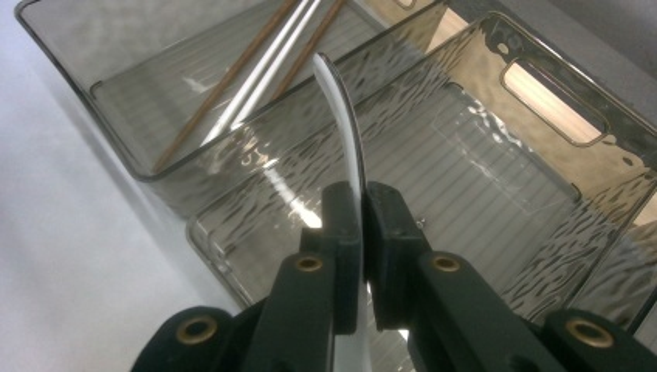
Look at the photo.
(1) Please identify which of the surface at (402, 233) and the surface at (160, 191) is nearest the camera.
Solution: the surface at (402, 233)
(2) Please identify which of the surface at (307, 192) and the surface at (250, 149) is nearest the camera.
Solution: the surface at (250, 149)
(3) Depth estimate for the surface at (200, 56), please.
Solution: 11.6 inches
